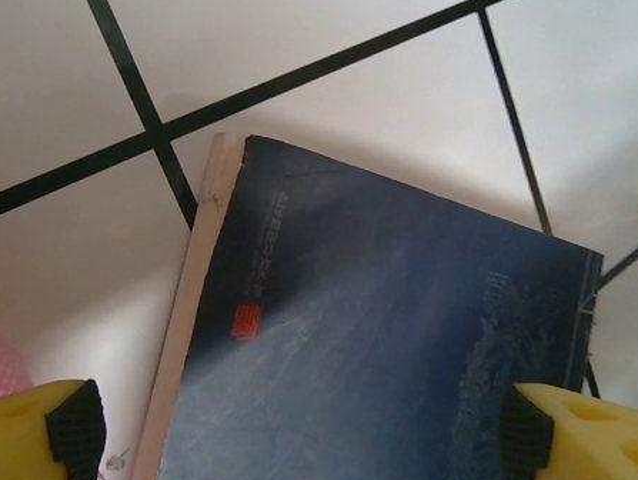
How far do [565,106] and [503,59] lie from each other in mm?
30

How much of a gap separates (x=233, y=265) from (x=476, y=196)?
0.08 meters

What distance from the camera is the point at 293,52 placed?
0.428ft

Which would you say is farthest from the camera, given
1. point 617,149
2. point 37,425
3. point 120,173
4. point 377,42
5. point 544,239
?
point 617,149

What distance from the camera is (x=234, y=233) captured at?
11.7cm

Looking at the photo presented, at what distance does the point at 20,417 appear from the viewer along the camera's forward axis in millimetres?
76

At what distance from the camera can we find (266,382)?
12.3cm

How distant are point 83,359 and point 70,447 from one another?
0.110 ft

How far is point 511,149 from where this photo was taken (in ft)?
0.55

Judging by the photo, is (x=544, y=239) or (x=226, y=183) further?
(x=544, y=239)

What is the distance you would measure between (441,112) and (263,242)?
2.62 inches

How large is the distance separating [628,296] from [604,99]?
6.9 cm

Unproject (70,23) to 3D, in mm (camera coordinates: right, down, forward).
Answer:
(-49, -43, 106)

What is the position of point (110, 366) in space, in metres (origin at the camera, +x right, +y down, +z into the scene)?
(-0.043, 0.026, 0.117)

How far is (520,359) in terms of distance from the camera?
16.1 centimetres

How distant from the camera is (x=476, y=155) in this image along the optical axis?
0.16 m

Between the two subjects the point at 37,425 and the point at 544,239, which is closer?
the point at 37,425

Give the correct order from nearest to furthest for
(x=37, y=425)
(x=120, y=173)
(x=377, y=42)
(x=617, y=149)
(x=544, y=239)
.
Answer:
(x=37, y=425) < (x=120, y=173) < (x=377, y=42) < (x=544, y=239) < (x=617, y=149)

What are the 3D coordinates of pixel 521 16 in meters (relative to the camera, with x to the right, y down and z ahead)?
(0.060, -0.066, 0.166)

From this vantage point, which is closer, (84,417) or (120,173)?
(84,417)

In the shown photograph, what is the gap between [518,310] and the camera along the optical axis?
159 millimetres

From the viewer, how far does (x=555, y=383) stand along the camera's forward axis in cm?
17.1
